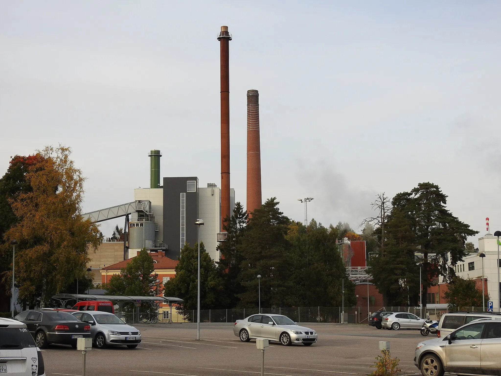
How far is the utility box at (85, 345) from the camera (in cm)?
1351.6
